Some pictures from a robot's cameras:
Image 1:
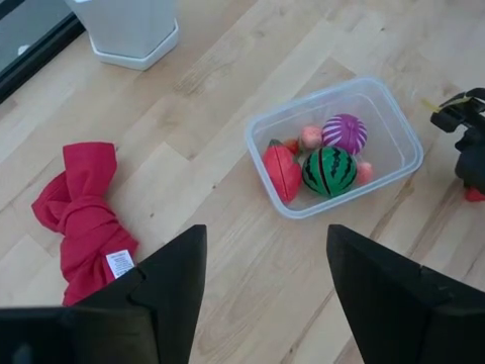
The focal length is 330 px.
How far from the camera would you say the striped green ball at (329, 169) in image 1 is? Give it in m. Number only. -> 0.37
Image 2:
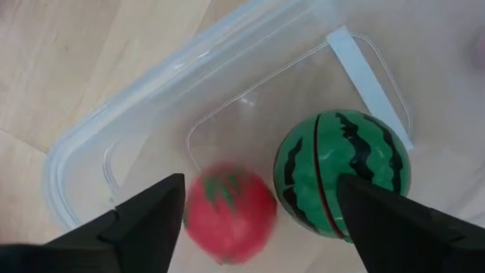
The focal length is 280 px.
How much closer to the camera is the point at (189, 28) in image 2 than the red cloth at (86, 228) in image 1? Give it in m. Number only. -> 0.18
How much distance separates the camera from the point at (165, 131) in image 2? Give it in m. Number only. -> 0.18
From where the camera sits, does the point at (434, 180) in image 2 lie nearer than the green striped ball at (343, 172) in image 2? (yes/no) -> no
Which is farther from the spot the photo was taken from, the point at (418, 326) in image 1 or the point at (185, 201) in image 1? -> point at (185, 201) in image 1
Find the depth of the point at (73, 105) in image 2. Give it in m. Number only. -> 0.18
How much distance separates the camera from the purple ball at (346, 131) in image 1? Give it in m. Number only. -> 0.40
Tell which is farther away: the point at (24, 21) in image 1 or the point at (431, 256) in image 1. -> point at (24, 21) in image 1
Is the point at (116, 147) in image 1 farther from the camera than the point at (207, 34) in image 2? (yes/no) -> yes
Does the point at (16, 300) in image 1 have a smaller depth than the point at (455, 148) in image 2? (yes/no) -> no
